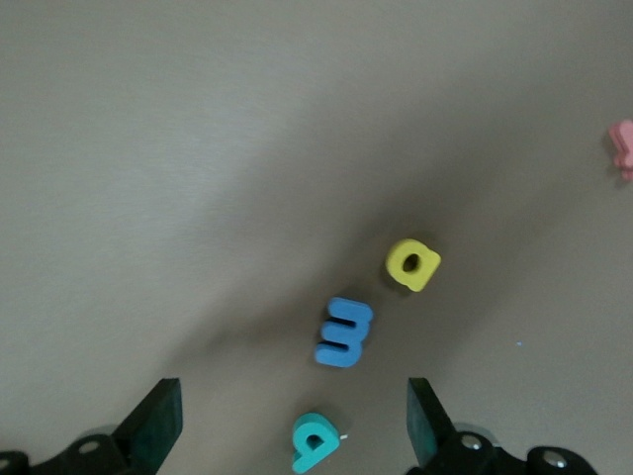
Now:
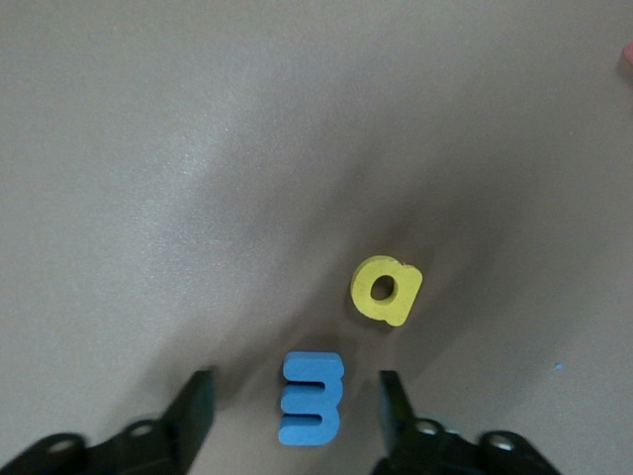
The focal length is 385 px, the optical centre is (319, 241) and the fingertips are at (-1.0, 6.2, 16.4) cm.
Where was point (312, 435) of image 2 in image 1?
[339, 359]
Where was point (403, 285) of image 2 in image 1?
[426, 263]
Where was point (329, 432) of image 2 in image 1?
[353, 359]
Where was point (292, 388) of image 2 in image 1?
[331, 323]
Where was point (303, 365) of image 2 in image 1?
[342, 307]
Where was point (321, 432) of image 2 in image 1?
[347, 358]
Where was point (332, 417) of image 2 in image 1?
[357, 348]
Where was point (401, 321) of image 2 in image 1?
[419, 288]
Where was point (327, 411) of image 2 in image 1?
[354, 343]
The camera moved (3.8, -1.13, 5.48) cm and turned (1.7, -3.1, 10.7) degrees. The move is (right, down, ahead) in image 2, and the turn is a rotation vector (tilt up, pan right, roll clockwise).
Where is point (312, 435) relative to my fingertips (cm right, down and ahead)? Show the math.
Match in image 1: (339, 359)
Lens distortion: small
With the camera's turn undone = (339, 359) rotated by (-1.7, 3.1, -10.7) degrees = (383, 364)
Disparity in x = 383 - 312 = 71 px
Pixels from centre = 383 - 319 = 64 px
Depth = (focal length · move right - pixels from centre · move ahead) / disparity = (385 · 3.8 - 64 · 5.48) / 71 = (1463 - 350.72) / 71 = 1112.28 / 71 = 15.7 cm
Right of the camera = (x - centre x) · depth / focal length = (312 - 319) · 15.7 / 385 = -0.3 cm
Down from the camera = (y - centre y) · depth / focal length = (435 - 241) · 15.7 / 385 = 7.9 cm
Offset = (right, down, depth) - fingertips = (-0.3, 7.9, 15.7) - (-1.0, 6.2, 16.4) = (0.7, 1.7, -0.7) cm
Between the fingers? maybe
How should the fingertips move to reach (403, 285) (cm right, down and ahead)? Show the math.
Match in image 1: (426, 263)
Lens distortion: small
With the camera's turn undone = (426, 263) rotated by (-1.7, 3.1, -10.7) degrees = (452, 252)
Disparity in x = 452 - 403 = 49 px
Pixels from centre = 452 - 319 = 133 px
Depth = (focal length · move right - pixels from centre · move ahead) / disparity = (385 · 3.8 - 133 · 5.48) / 49 = (1463 - 728.84) / 49 = 734.16 / 49 = 15.0 cm
Right of the camera = (x - centre x) · depth / focal length = (403 - 319) · 15.0 / 385 = 3.3 cm
Down from the camera = (y - centre y) · depth / focal length = (285 - 241) · 15.0 / 385 = 1.7 cm
Offset = (right, down, depth) - fingertips = (3.3, 1.7, 15.0) - (-1.0, 6.2, 16.4) = (4.3, -4.5, -1.4) cm
Between the fingers? no
